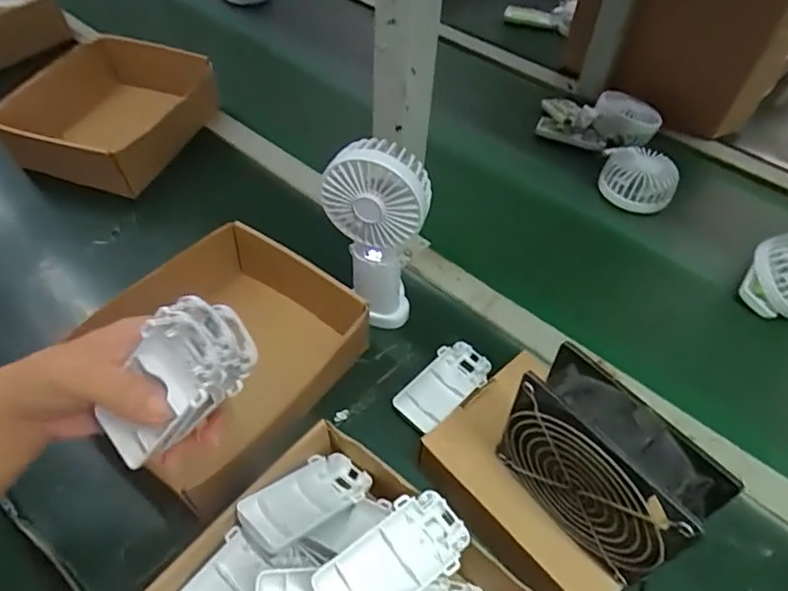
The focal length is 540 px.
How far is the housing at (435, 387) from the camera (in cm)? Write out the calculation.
Edges: (476, 350), (409, 422)
Physical span: about 9.0 cm
Span in the image = sqrt((476 - 409)^2 + (422 - 350)^2) = 98 px
Depth = focal length * physical span / span in the image = 540 * 9.0 / 98 = 49.6 cm
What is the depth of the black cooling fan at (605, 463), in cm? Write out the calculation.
Edges: (523, 375), (696, 539)
Physical span: about 15.1 cm
Span in the image = sqrt((696 - 523)^2 + (539 - 375)^2) = 238 px
Depth = focal length * physical span / span in the image = 540 * 15.1 / 238 = 34.3 cm
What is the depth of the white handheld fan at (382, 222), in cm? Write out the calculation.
Edges: (404, 147), (370, 323)
Physical span: about 16.1 cm
Span in the image = sqrt((404 - 370)^2 + (323 - 147)^2) = 179 px
Depth = focal length * physical span / span in the image = 540 * 16.1 / 179 = 48.6 cm
